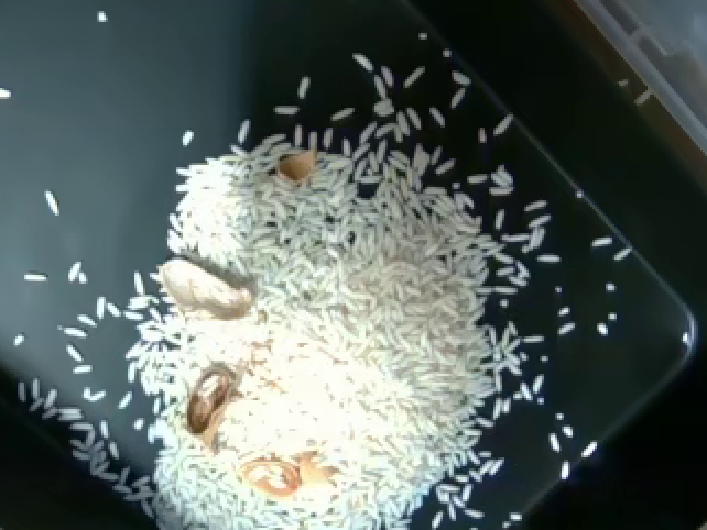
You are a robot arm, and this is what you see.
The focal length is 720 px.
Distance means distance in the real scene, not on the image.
The spot at (373,69) and the spot at (214,293) are 78 mm apart.
Measured from the camera, the spot at (457,273) is 224 mm away.
The distance between the lens and the spot at (227,130) is 202 mm.
The spot at (214,293) appears at a camera distance of 208 mm.
The spot at (227,130) and the spot at (67,265) sit about 60 mm from each other.
From where the picture was taken, the spot at (280,491) is about 223 mm away.
